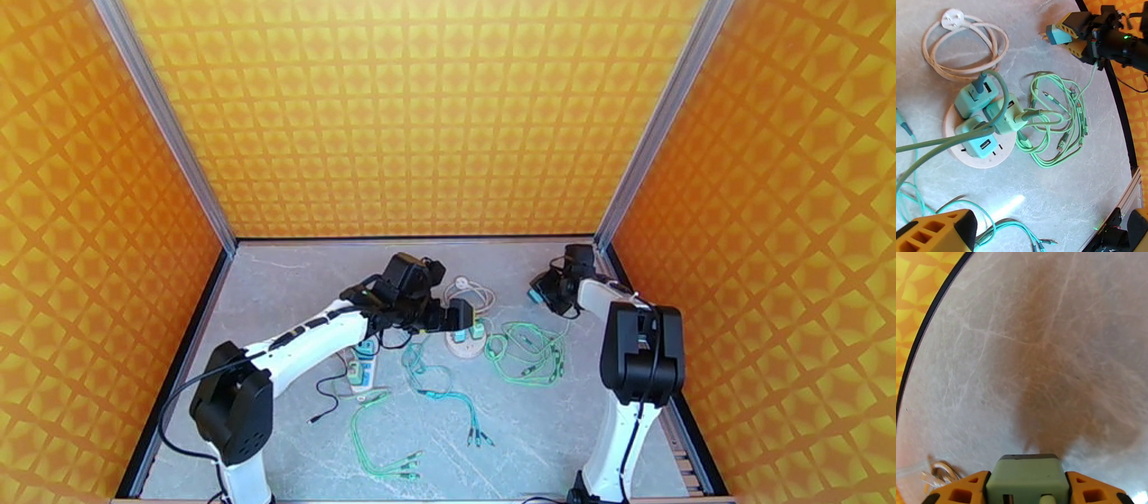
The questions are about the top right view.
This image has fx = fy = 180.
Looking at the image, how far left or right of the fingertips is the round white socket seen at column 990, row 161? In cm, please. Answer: Best guess: 7.5 cm to the left.
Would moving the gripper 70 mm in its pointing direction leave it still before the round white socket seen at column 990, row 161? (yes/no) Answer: yes
